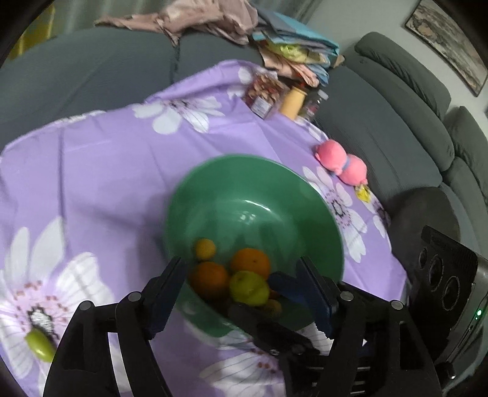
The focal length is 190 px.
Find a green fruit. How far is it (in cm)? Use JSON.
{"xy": [248, 287], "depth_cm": 16.0}
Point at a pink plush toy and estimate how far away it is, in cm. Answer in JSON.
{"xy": [348, 167], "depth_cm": 46.9}
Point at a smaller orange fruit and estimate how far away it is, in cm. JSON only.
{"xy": [209, 279], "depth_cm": 17.6}
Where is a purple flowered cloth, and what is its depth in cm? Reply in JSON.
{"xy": [87, 185], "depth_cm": 19.9}
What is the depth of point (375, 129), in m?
0.515
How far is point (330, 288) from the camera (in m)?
0.082
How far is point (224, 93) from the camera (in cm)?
47.5
